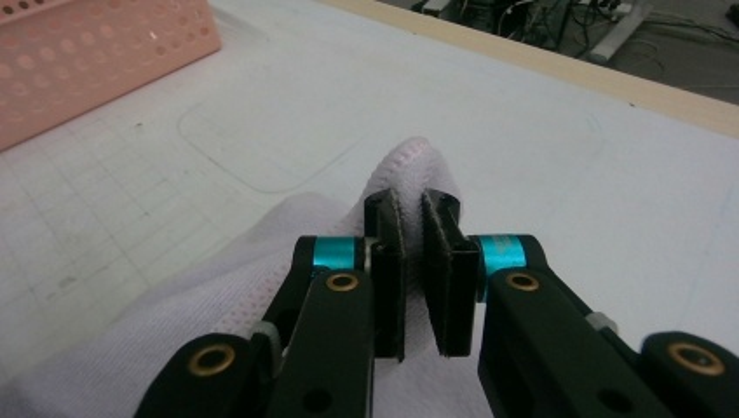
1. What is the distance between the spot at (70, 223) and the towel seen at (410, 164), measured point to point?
approx. 242 millimeters
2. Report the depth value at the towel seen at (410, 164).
approx. 118 millimeters
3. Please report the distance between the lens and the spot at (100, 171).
approx. 275 millimeters
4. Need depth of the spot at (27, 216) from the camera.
approx. 250 millimeters
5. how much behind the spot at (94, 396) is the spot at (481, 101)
approx. 125 millimeters
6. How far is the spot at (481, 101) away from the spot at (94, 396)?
approx. 292 millimeters
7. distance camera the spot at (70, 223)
approx. 243 millimeters
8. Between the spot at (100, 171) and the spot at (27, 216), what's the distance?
approx. 51 millimeters
